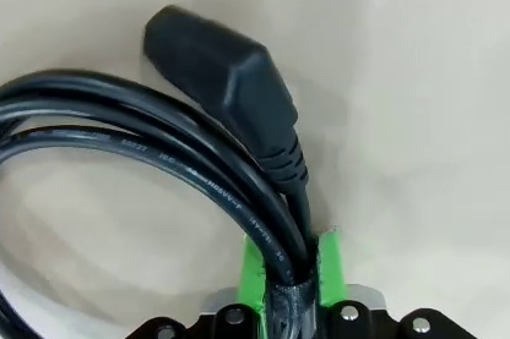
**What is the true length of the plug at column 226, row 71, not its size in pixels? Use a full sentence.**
Tip to tip, the plug at column 226, row 71 measures about 5.3cm.

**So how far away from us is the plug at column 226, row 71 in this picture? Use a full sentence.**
In camera coordinates, the plug at column 226, row 71 has a depth of 9.6cm.

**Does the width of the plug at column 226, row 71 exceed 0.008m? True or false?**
true

